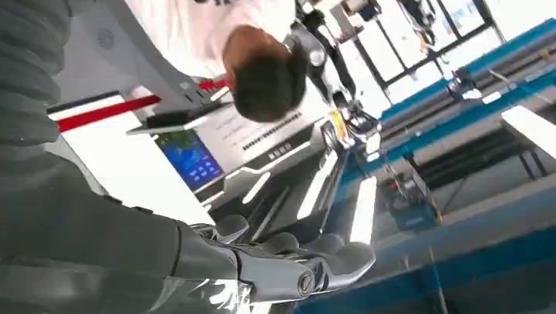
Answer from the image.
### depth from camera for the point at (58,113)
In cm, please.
Around 326.6 centimeters.

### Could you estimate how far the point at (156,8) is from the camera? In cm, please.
Maybe 81.4 centimeters.

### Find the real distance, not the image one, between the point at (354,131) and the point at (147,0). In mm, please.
Somewhere around 1686 millimeters.

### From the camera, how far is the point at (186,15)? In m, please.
0.847 meters from the camera.

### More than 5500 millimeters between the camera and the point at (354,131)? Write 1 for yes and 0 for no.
0

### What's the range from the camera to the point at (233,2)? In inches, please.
34.8 inches, roughly.

